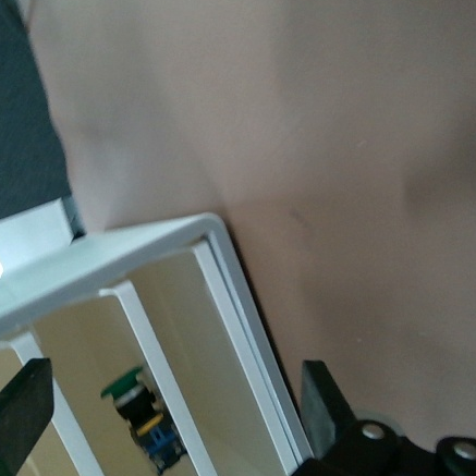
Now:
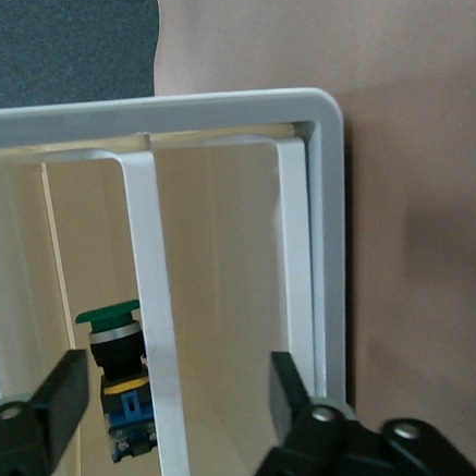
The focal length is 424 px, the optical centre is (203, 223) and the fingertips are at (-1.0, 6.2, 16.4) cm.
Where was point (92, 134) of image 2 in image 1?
[96, 283]
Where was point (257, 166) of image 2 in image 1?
[186, 265]
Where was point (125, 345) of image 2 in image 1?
[139, 400]
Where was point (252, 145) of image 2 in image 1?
[179, 254]
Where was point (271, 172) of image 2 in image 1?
[195, 267]
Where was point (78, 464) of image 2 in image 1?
out of view
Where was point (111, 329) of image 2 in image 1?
[126, 392]
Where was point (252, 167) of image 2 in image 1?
[183, 267]
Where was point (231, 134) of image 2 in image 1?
[168, 254]
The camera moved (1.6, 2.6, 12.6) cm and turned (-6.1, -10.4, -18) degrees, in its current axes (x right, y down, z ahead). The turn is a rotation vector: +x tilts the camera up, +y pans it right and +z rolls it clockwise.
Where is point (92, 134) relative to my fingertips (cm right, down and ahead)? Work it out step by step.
Same point in image 1: (96, 283)
Lens distortion: small
Corrected for the turn = (96, 283) rotated by (6.1, 10.4, 18) degrees = (169, 214)
Disparity in y = 214 - 134 = 80 px
Pixels from centre = 214 - 223 = -9 px
Depth = (focal length · move down - pixels from centre · move ahead) / disparity = (424 · 2.6 - (-9) · 12.6) / 80 = (1102.4 - (-113.4)) / 80 = 1215.8 / 80 = 15.2 cm
Right of the camera = (x - centre x) · depth / focal length = (92 - 203) · 15.2 / 424 = -4.0 cm
Down from the camera = (y - centre y) · depth / focal length = (134 - 223) · 15.2 / 424 = -3.2 cm
Offset = (right, down, depth) - fingertips = (-4.0, -3.2, 15.2) - (-1.0, 6.2, 16.4) = (-3.0, -9.4, -1.2) cm
If I closed now, would that point be between the fingertips? no
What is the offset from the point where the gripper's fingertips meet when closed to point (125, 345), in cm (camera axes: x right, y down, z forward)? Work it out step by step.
Same point in image 1: (139, 400)
Lens distortion: too large to triangulate
Depth by eye ≈ 21.8 cm
Right of the camera = (x - centre x) · depth / focal length = (125 - 203) · 21.8 / 424 = -4.0 cm
Down from the camera = (y - centre y) · depth / focal length = (345 - 223) · 21.8 / 424 = 6.3 cm
Offset = (right, down, depth) - fingertips = (-4.0, 6.3, 21.8) - (-1.0, 6.2, 16.4) = (-3.0, 0.1, 5.4) cm
If I closed now, would that point be between the fingertips? no
